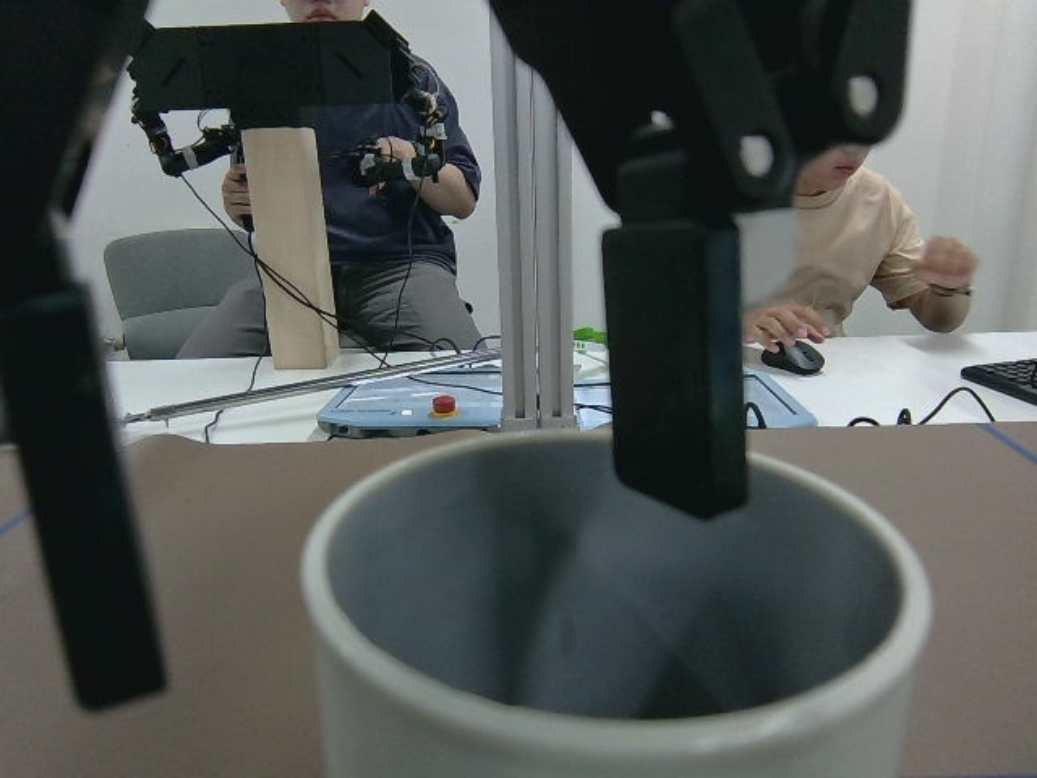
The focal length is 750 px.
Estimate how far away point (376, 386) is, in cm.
108.5
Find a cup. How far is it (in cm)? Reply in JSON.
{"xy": [524, 619], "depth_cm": 14.5}
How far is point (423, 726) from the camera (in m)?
0.079
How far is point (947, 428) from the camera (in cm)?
67.3
